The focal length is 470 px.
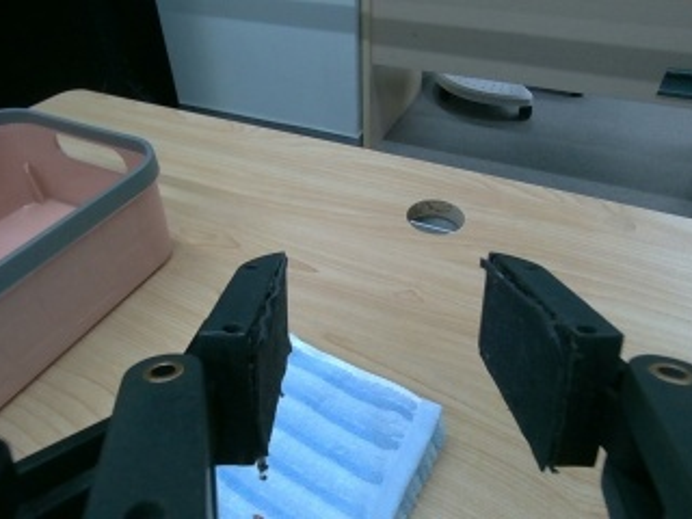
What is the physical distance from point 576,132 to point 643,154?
22.9cm

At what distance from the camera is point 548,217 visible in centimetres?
40.3

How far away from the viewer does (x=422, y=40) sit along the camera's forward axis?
132.3cm

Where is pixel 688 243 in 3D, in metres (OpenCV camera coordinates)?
(0.274, -0.013, 0.373)

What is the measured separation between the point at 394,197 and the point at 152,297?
0.222 meters

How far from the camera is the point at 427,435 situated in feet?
0.773

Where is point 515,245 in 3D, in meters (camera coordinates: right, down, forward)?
(0.136, -0.011, 0.377)

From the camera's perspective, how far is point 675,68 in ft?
3.617

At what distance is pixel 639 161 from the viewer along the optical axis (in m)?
1.534

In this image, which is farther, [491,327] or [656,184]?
[656,184]

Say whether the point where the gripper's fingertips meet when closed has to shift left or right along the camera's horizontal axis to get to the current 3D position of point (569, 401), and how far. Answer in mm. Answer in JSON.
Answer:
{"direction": "right", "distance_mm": 25}

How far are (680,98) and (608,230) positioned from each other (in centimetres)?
102.4

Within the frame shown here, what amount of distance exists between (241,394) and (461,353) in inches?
9.79

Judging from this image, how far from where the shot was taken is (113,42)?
127.5cm

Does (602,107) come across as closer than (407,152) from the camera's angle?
No

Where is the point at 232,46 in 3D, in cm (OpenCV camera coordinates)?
(-36.8, -69.2, 152.0)

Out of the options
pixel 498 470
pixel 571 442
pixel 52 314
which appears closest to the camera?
pixel 571 442

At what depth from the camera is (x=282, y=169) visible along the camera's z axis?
1.550 feet

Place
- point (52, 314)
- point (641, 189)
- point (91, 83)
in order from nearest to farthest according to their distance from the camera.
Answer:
point (52, 314) < point (91, 83) < point (641, 189)

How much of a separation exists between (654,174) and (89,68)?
66.84 inches

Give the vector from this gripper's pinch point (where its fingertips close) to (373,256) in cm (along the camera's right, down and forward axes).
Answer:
(1.3, -0.9, 25.9)

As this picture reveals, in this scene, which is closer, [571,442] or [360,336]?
[571,442]

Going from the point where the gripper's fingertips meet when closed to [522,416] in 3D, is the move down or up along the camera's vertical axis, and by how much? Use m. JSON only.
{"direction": "down", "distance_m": 0.021}

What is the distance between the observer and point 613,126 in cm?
171.7

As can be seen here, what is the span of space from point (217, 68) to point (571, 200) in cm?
146.2

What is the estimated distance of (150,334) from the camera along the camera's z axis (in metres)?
0.319

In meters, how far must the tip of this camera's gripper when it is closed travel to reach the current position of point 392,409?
0.156
